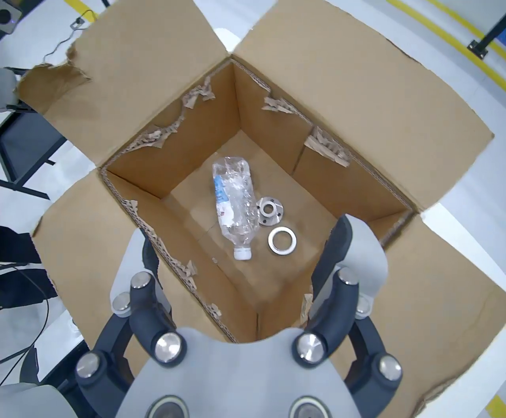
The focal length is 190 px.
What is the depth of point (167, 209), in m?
0.372
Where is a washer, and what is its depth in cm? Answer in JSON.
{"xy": [282, 241], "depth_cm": 35.5}
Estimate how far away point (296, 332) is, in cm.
6.2
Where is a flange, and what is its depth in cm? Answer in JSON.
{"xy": [269, 211], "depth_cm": 36.4}
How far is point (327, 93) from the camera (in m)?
0.217
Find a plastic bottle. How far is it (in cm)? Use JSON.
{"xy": [236, 206], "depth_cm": 32.4}
